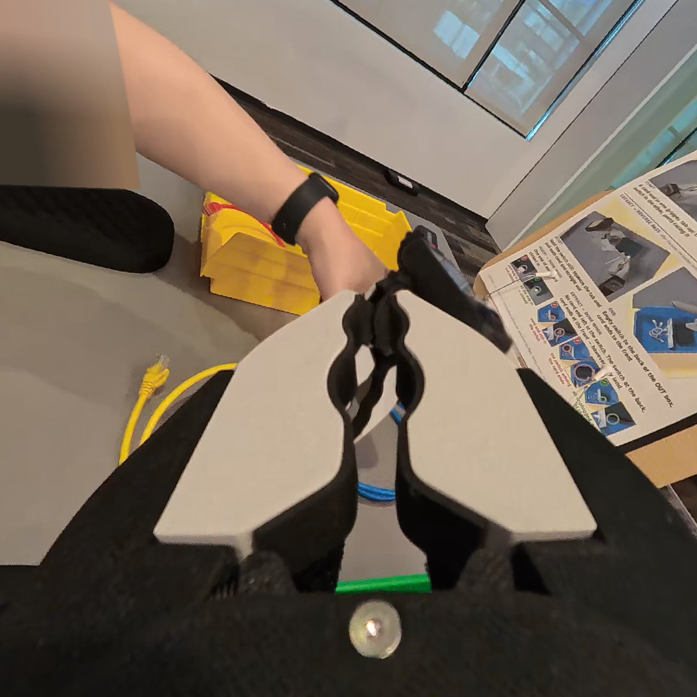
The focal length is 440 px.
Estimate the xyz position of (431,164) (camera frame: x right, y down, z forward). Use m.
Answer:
(0.663, -1.443, 3.305)

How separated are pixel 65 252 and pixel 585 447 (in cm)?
50.7

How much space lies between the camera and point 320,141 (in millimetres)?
3015

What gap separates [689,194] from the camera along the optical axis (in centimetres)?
46.3

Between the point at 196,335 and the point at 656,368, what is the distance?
0.47 m

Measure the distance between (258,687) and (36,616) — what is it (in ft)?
0.10

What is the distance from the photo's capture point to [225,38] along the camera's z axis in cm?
250.4

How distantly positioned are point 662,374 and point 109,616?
0.48m

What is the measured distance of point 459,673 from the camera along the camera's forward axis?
0.05 metres

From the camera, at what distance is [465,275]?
9.376ft

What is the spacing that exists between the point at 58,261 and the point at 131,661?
489mm

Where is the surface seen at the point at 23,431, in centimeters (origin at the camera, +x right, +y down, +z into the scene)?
(-23.3, 5.8, 34.6)

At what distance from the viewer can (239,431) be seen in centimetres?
8.4

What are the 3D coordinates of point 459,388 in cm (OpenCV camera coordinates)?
(2.3, 0.8, 8.9)

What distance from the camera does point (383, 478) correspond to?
1.584ft

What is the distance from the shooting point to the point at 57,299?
0.42 m

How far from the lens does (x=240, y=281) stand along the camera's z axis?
1.688 feet

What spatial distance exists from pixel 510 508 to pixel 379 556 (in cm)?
39.4
